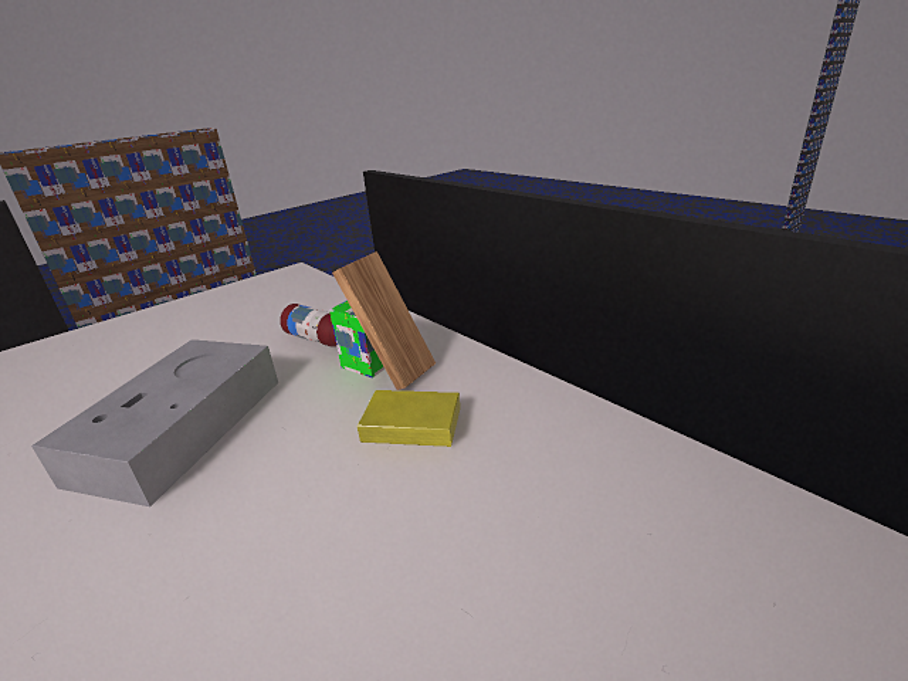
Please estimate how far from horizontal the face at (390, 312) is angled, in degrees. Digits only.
62
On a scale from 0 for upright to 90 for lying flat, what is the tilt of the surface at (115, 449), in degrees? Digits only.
90
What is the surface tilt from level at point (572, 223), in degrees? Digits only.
90
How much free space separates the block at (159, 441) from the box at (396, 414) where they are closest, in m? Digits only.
0.137
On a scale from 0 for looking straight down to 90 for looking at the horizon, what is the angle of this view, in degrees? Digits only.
62
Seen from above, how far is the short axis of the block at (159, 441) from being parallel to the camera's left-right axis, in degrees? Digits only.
18
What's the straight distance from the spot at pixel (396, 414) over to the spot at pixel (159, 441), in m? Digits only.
0.205
